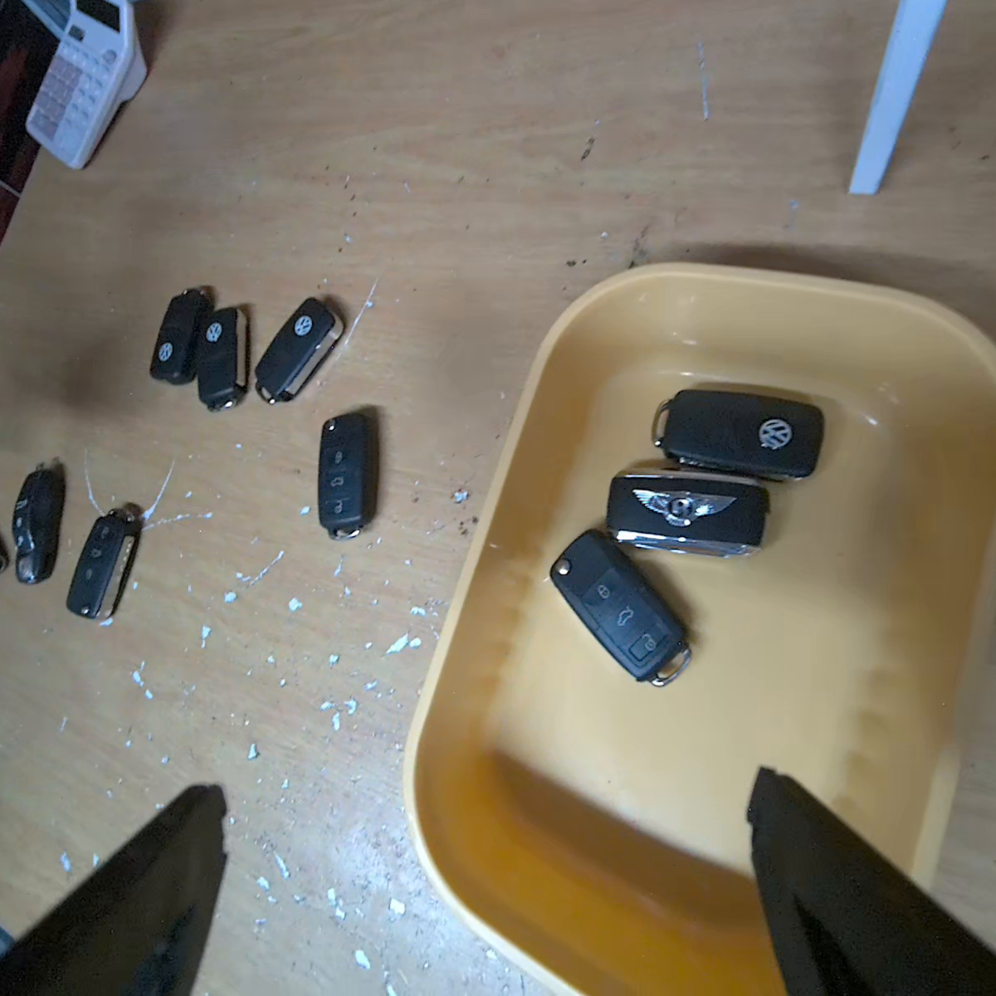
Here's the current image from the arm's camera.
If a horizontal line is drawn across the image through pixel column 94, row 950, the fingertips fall above it.
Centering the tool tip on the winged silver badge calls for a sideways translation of 90mm right.
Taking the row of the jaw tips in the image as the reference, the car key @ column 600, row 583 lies above it.
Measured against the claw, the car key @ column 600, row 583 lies right.
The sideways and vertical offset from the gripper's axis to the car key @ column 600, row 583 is 55mm right and 58mm down.
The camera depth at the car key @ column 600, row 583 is 252mm.
